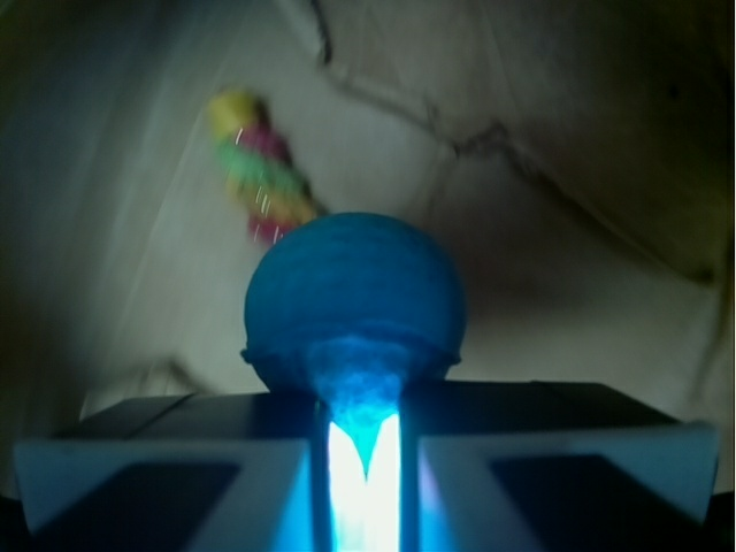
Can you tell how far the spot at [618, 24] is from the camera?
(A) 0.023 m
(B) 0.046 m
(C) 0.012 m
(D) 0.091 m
(D)
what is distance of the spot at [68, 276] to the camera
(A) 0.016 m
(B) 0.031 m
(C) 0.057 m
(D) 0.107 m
(D)
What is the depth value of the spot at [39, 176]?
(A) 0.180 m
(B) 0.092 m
(B)
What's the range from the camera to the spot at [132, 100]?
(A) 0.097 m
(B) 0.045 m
(A)
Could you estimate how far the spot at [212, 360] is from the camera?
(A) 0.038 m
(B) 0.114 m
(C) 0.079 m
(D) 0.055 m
(B)
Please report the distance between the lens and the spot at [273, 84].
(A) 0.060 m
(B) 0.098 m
(B)
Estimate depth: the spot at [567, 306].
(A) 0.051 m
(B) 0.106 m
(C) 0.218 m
(B)
